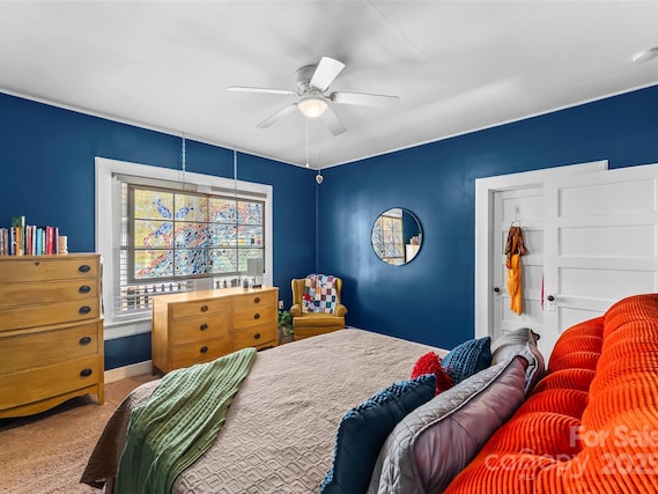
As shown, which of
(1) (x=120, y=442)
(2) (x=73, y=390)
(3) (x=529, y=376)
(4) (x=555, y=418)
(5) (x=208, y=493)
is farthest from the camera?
(2) (x=73, y=390)

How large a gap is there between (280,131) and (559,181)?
270 cm

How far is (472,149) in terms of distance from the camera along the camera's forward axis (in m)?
3.60

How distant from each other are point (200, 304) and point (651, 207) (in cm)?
389

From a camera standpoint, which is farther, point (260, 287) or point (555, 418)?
point (260, 287)

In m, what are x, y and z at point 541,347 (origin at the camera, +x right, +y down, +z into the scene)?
(1.96, 0.93, 3.04)

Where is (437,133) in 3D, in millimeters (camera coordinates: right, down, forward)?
(1220, -1282, 3684)

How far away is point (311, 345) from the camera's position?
2.36 meters

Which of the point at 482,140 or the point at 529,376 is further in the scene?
the point at 482,140

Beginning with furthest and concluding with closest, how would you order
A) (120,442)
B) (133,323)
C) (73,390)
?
1. (133,323)
2. (73,390)
3. (120,442)

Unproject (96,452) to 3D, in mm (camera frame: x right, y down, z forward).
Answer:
(-1171, 1034, 1582)

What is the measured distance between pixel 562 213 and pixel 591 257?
16.5 inches

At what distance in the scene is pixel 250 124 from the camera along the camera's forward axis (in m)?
3.32

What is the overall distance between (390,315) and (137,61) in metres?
3.76

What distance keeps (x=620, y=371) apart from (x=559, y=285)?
247 cm

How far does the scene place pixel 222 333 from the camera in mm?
3449

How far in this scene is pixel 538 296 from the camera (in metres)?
3.25

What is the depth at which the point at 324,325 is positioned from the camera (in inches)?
163

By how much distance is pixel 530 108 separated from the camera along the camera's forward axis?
9.87ft

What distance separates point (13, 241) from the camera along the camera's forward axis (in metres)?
2.45

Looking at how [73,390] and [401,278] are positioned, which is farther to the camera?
[401,278]

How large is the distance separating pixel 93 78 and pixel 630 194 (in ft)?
13.8

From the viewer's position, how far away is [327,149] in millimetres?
4259
